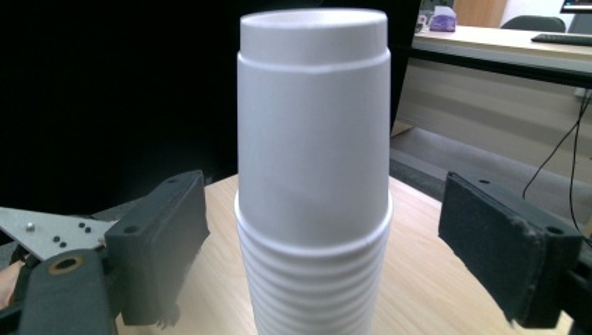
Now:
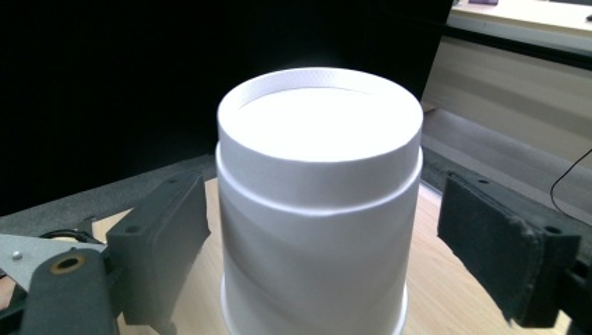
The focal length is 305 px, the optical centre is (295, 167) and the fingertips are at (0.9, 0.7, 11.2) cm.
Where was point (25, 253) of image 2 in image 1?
[38, 226]
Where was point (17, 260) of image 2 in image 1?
[30, 231]
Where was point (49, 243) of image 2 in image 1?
[60, 221]
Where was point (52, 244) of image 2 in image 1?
[63, 222]
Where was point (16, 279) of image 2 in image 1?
[29, 253]
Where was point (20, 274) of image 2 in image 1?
[33, 243]
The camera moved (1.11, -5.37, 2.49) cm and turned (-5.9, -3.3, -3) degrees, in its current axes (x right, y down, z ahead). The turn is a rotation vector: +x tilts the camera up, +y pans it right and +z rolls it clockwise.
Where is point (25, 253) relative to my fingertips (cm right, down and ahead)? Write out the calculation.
Same point in image 1: (38, 226)
Lens distortion: small
With the camera's turn undone = (38, 226) rotated by (5.9, 3.3, 3) degrees = (68, 180)
Parallax in y = 180 − 253 = -73 px
Pixels from centre = 180 − 167 = 13 px
Depth = (focal length × move down − pixels from centre × move ahead) / parallax = (305 × (-5.37) − 13 × 2.49) / (-73) = (-1637.85 − 32.37) / (-73) = -1670.22 / (-73) = 22.9 cm
Right of the camera ≈ -20.5 cm
Down from the camera ≈ 6.6 cm
Offset = (right, down, depth) − fingertips = (-20.5, 6.6, 22.9) − (0.9, 0.7, 11.2) = (-21.4, 5.9, 11.7) cm
Would closing now pinch that exact spot? no
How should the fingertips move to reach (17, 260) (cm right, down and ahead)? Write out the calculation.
Same point in image 1: (30, 231)
Lens distortion: small
With the camera's turn undone = (30, 231) rotated by (5.9, 3.3, 3) degrees = (61, 184)
Parallax in y = 184 − 260 = -76 px
Pixels from centre = 184 − 167 = 17 px
Depth = (focal length × move down − pixels from centre × move ahead) / parallax = (305 × (-5.37) − 17 × 2.49) / (-76) = (-1637.85 − 42.33) / (-76) = -1680.18 / (-76) = 22.1 cm
Right of the camera ≈ -20.4 cm
Down from the camera ≈ 6.8 cm
Offset = (right, down, depth) − fingertips = (-20.4, 6.8, 22.1) − (0.9, 0.7, 11.2) = (-21.3, 6.1, 10.9) cm
Would closing now pinch that exact spot? no
